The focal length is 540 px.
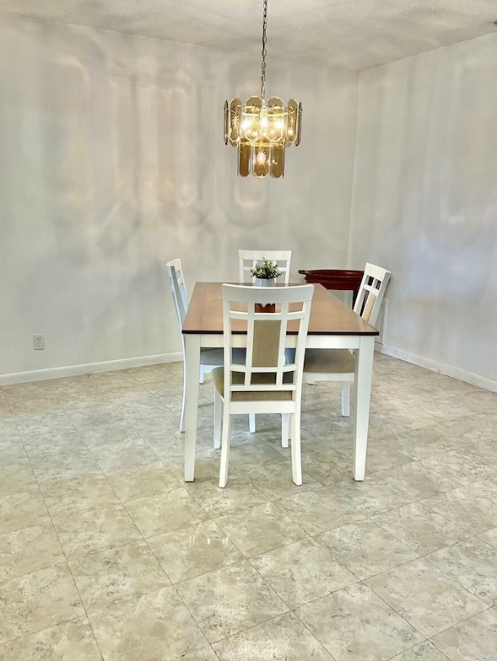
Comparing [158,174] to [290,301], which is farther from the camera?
[158,174]

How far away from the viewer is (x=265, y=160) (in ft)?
10.00

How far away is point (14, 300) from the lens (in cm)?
386

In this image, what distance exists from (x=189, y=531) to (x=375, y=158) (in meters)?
3.88

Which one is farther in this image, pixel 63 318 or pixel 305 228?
pixel 305 228

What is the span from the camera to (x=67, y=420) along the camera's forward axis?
10.8ft

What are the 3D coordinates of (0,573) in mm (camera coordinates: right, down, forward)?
(-888, 871, 1914)

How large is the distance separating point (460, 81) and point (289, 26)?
4.50ft

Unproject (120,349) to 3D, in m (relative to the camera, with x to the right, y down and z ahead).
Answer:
(-1.04, 0.15, 4.36)

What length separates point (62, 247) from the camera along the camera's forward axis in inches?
156

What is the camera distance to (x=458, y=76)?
160 inches

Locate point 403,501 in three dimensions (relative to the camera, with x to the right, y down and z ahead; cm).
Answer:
(71, 78, 247)

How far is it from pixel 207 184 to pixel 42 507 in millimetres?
2956

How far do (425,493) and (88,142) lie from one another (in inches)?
128

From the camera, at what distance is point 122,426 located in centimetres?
323

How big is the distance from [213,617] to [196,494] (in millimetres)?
774

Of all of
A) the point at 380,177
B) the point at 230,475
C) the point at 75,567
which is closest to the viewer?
the point at 75,567

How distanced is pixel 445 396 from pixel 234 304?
1871 millimetres

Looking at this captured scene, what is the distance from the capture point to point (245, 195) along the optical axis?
4649mm

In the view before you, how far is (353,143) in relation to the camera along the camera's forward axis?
5099mm

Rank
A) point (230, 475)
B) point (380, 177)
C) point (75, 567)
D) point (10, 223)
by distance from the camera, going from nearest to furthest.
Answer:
point (75, 567) < point (230, 475) < point (10, 223) < point (380, 177)

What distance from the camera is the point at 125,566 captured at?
197 cm

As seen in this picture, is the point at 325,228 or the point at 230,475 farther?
the point at 325,228
